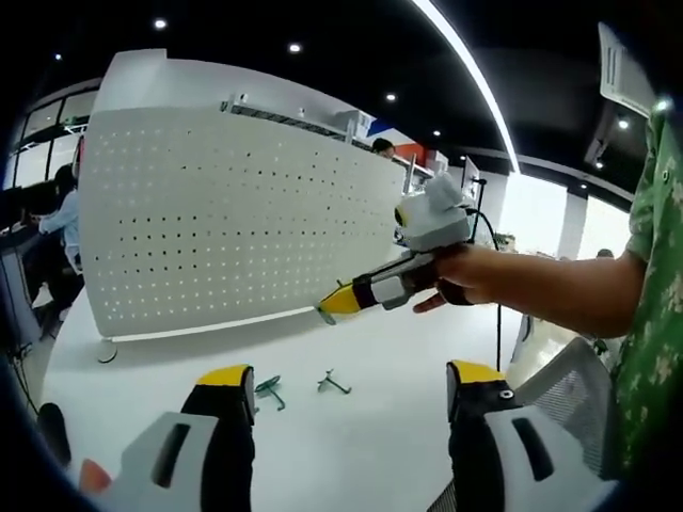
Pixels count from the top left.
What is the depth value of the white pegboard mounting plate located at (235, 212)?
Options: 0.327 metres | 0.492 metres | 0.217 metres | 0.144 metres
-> 0.327 metres
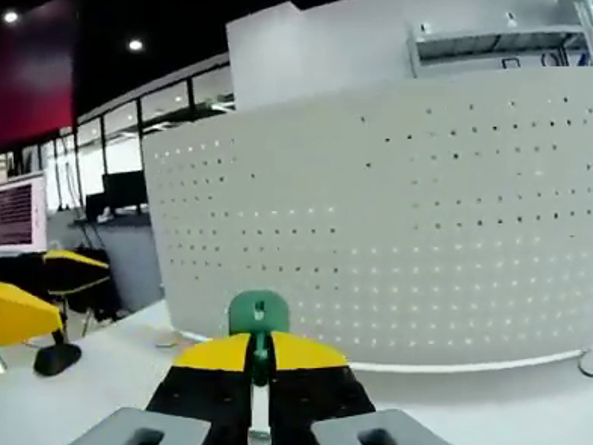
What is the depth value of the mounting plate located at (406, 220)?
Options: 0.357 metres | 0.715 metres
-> 0.357 metres
